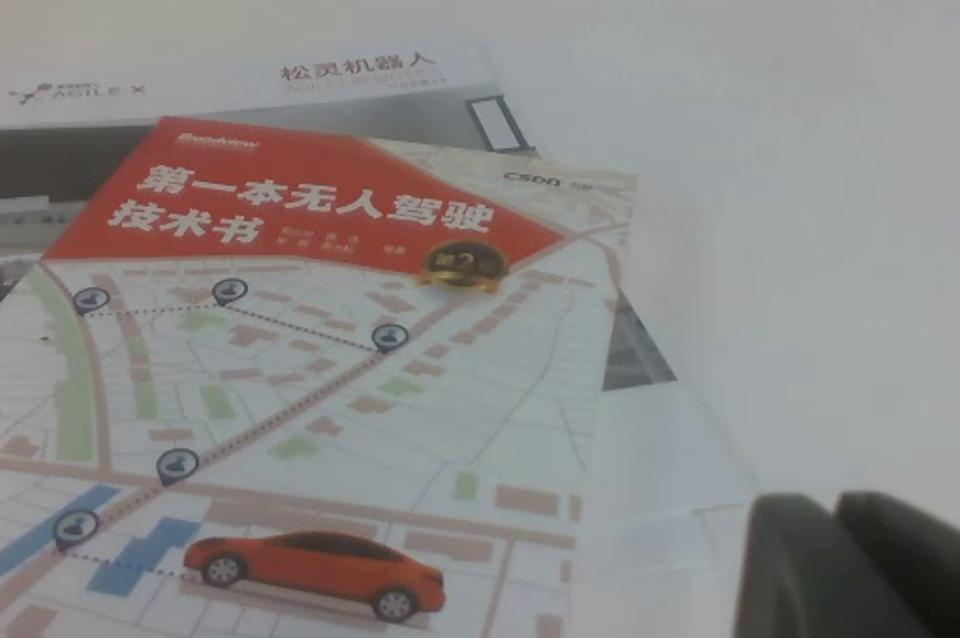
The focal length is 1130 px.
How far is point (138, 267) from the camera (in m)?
0.352
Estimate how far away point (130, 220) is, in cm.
37.2
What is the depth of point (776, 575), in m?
0.101
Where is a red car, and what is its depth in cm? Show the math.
Pixel: (342, 565)
Edges: (193, 542), (443, 593)
Size in pixels = √((443 − 193)² + (593 − 542)²) = 255 px
True size ≈ 5.9 cm
Distance = focal length × true size / size in pixels = 1130 × 5.9 / 255 = 26.1 cm
